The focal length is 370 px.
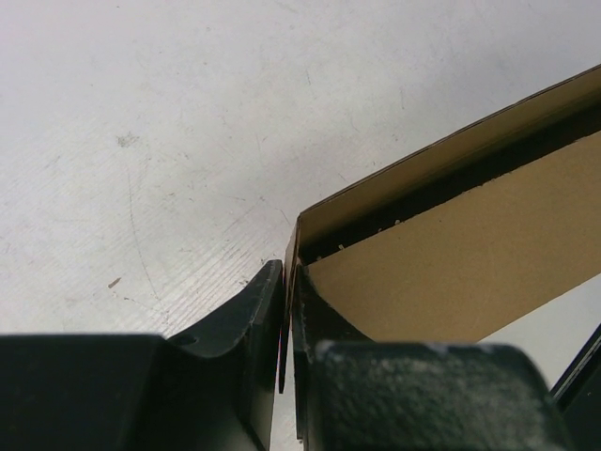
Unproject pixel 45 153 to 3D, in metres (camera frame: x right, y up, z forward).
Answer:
(-0.225, 0.068, 0.325)

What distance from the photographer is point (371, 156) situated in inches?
14.33

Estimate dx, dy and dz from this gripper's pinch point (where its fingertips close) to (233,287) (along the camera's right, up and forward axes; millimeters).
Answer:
(-52, -34, 174)

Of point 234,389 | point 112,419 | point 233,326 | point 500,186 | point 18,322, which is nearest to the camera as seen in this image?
point 112,419

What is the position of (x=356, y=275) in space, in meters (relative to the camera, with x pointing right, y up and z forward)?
(0.025, -0.020, 0.157)

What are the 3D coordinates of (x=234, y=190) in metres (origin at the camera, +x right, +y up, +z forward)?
(-0.059, 0.036, 0.340)

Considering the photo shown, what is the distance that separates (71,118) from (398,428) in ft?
1.28

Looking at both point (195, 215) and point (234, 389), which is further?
point (195, 215)

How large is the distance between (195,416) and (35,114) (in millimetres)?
381

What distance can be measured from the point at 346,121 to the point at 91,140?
0.789 feet

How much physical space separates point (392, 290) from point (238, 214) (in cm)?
20.6

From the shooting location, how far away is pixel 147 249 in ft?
1.05

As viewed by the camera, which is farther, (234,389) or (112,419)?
(234,389)

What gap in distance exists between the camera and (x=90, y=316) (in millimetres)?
305

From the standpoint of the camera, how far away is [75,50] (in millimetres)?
347

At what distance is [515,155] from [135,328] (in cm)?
29.8

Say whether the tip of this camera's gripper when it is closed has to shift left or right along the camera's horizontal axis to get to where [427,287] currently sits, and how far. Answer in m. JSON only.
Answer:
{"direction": "right", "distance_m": 0.061}

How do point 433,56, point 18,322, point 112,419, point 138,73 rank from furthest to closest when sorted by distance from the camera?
point 433,56 → point 138,73 → point 18,322 → point 112,419

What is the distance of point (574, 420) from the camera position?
0.34 meters

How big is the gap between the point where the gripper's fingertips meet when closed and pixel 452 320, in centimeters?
7.5

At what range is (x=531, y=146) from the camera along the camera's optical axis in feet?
0.57

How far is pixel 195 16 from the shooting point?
0.37 metres

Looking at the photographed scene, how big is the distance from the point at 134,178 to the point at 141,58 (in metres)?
0.12

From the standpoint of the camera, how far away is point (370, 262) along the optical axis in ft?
0.52

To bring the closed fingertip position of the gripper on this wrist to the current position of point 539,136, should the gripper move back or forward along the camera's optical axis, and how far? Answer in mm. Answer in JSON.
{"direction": "forward", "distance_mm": 22}

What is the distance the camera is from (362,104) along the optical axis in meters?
0.37

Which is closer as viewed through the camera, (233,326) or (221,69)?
(233,326)
